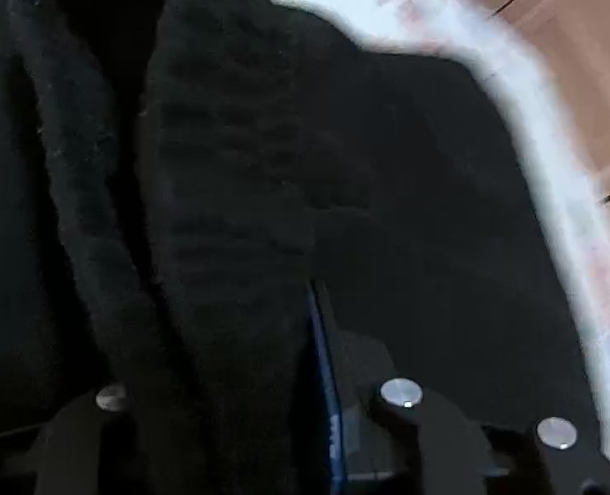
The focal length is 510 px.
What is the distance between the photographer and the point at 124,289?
93 mm

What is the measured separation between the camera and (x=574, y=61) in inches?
27.52

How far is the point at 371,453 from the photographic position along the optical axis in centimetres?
7.9

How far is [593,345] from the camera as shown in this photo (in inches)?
16.71

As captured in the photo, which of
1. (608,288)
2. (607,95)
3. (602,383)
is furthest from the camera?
(607,95)

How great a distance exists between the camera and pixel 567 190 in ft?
1.79

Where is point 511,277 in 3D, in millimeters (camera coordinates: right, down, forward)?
(95, 16, 223)

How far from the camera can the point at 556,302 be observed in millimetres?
244

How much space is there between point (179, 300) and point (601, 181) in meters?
0.74

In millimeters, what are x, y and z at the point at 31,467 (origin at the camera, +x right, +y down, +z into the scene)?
(-42, 37, 69)

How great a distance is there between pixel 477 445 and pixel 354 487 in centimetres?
2.1

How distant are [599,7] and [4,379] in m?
0.88

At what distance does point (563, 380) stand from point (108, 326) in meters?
0.21

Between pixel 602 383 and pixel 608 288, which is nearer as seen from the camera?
pixel 602 383

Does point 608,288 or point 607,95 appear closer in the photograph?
point 608,288

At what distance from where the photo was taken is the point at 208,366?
0.09 metres

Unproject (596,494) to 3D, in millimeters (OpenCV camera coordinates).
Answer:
(44, 39, 62)

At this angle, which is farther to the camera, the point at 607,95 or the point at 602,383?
the point at 607,95

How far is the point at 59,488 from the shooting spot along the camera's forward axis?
0.201 ft

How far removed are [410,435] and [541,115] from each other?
2.081 feet

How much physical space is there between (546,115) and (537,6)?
278 millimetres

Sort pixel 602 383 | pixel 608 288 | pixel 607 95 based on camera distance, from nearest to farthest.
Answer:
1. pixel 602 383
2. pixel 608 288
3. pixel 607 95

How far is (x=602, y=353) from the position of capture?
0.44 meters
